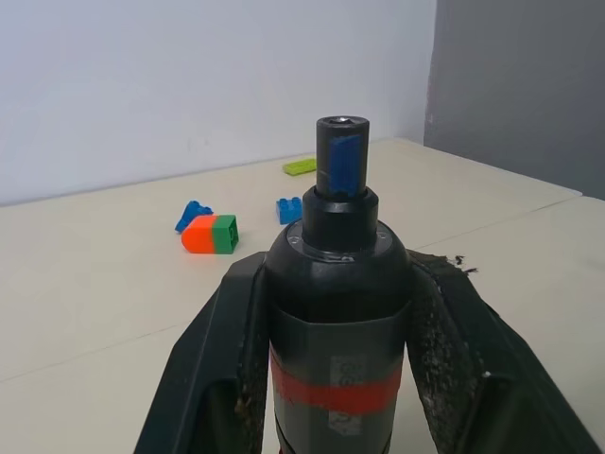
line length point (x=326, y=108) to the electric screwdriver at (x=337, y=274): 65.1 cm
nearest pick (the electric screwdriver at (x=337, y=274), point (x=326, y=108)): the electric screwdriver at (x=337, y=274)
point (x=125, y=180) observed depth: 57.4 cm
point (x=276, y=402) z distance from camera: 9.6 cm
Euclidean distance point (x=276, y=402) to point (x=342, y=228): 5.2 cm
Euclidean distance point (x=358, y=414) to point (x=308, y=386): 1.4 cm
